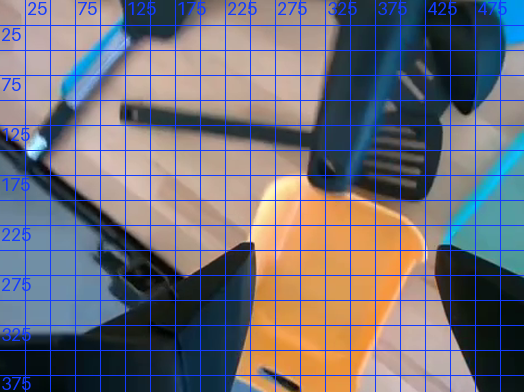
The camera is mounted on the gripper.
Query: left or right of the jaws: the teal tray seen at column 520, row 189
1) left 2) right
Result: 2) right
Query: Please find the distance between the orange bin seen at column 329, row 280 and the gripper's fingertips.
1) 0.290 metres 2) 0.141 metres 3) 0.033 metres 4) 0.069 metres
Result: 1) 0.290 metres
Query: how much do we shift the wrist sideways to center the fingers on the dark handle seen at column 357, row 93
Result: 0.007 metres to the right.
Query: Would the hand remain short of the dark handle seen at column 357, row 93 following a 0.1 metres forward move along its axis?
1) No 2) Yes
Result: 1) No
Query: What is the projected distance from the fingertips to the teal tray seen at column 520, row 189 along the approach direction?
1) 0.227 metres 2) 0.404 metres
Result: 1) 0.227 metres
